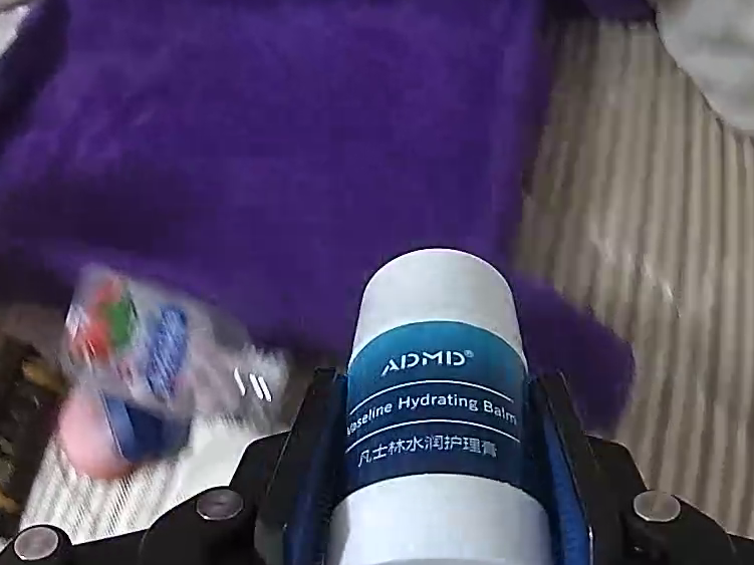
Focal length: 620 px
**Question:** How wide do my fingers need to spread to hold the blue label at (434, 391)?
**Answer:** about 2.9 cm

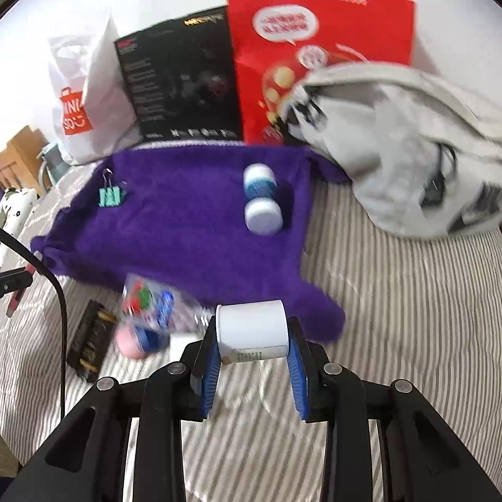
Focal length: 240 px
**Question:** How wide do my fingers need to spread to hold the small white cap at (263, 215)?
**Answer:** about 3.6 cm

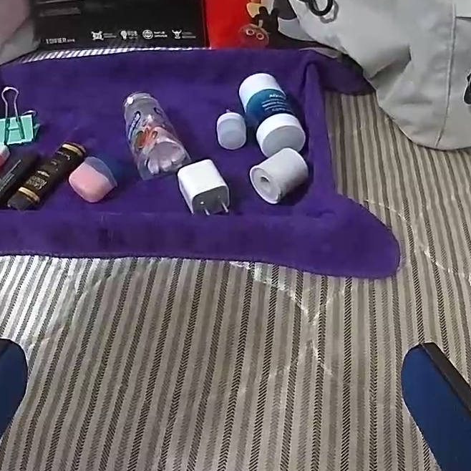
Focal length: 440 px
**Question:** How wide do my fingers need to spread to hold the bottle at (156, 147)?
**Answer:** about 3.6 cm

